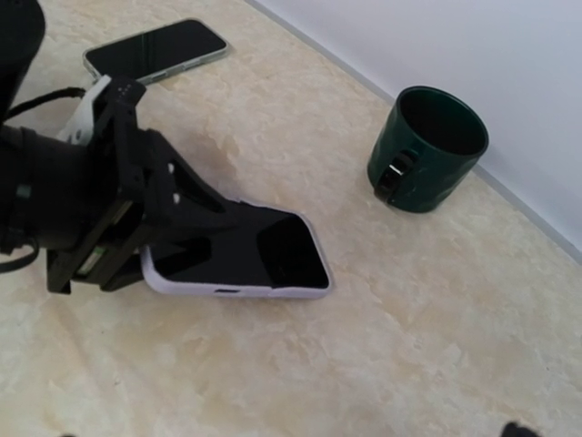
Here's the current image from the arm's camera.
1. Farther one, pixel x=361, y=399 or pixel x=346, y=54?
Pixel x=346, y=54.
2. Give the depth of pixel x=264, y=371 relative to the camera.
0.307 meters.
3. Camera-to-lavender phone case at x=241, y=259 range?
0.303 meters.
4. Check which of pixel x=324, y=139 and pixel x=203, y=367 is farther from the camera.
Pixel x=324, y=139.
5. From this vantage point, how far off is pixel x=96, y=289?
0.312 meters.
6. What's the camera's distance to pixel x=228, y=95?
0.464 meters.
